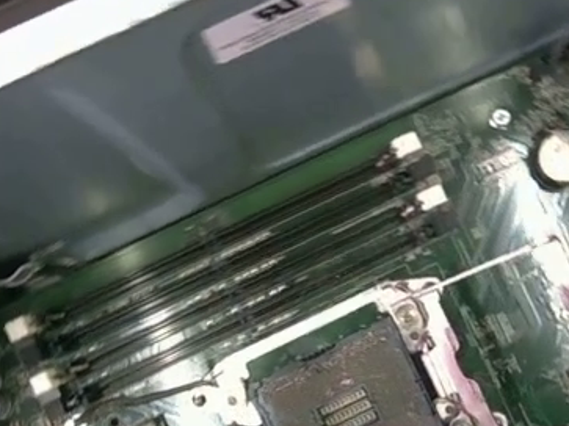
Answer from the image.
Prompt: What's the additional depth of the open socket located at (348, 401) compared with the point at (43, 75) (millimeters)?
Response: 128

Prompt: Depth of the point at (445, 364) from the viewer (millimeters)?
Response: 214

Prompt: Say the depth of the point at (513, 359). [millimeters]
Response: 219

Prompt: Checking: how far is the point at (389, 188) from my camera right now (millimeters)?
Response: 226

Prompt: how far apart the point at (513, 359) and the open socket located at (348, 401)
[millimeters]
Response: 64

Prompt: How far is the point at (389, 188) located from the point at (43, 75) (millimeters)?
Response: 152

Prompt: What is the Euclidean distance between the point at (524, 49) and the point at (292, 270) (millimeters)?
Response: 119

Prompt: The point at (292, 270) is less than 100mm from camera, true?
Response: No

